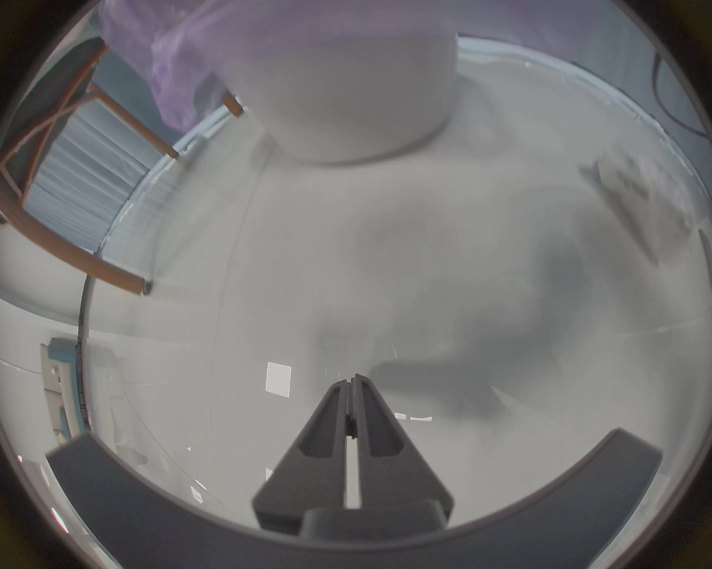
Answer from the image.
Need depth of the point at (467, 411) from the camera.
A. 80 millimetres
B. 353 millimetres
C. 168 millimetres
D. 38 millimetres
A
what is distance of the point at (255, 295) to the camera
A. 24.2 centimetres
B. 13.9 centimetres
B
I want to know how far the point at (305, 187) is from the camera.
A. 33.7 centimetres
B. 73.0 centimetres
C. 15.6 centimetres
C
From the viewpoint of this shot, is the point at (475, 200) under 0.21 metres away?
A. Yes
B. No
A
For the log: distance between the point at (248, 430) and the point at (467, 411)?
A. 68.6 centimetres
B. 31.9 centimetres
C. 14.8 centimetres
C
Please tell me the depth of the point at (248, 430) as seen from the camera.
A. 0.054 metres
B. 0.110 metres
B
